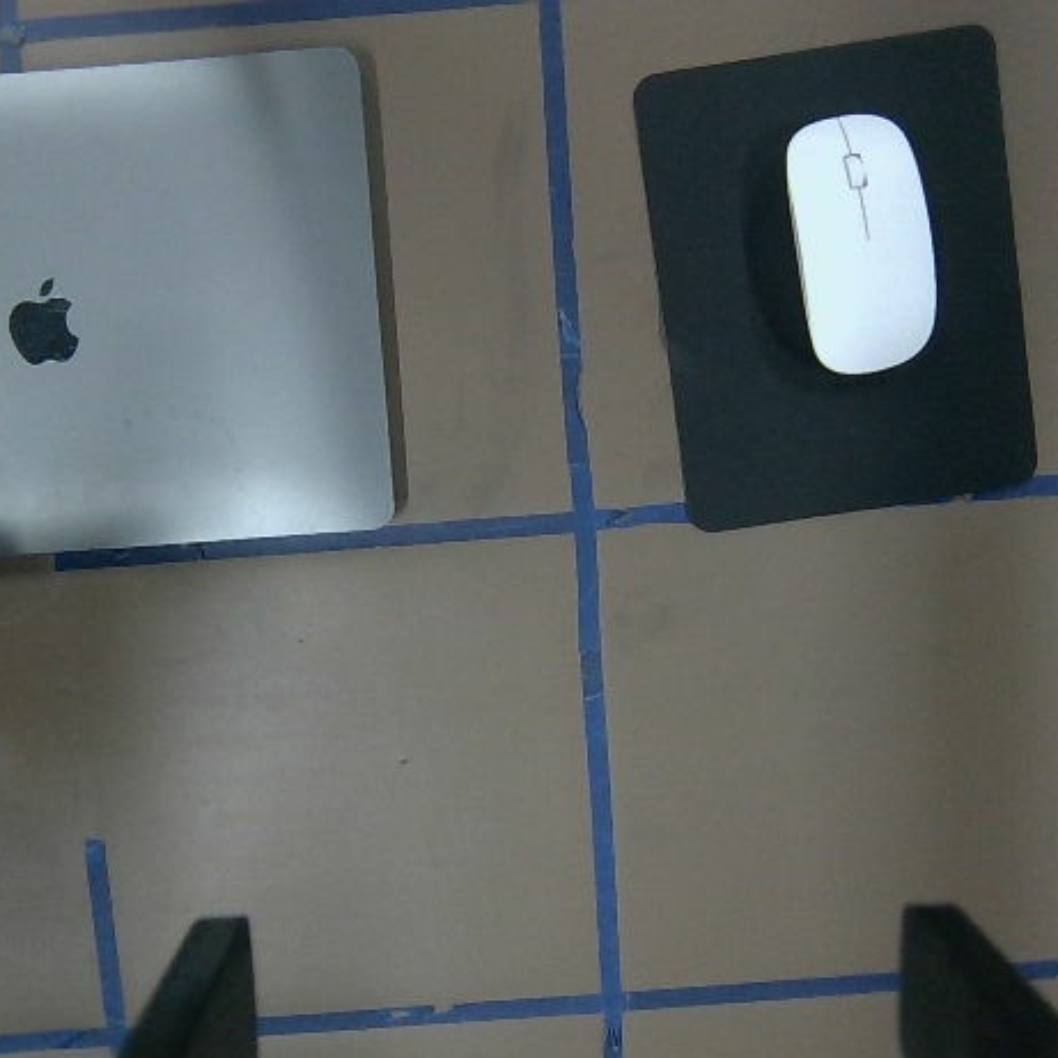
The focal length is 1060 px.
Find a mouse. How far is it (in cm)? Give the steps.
Pixel: (857, 189)
Edges: (844, 115), (882, 371)
Size in the image = √((882 - 844)² + (371 - 115)²) = 259 px
True size ≈ 11.3 cm
Distance from the camera = focal length · true size / size in the image = 1060 · 11.3 / 259 = 46.2 cm
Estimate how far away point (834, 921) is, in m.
0.524
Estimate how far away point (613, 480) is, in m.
0.499
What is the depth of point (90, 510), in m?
0.494
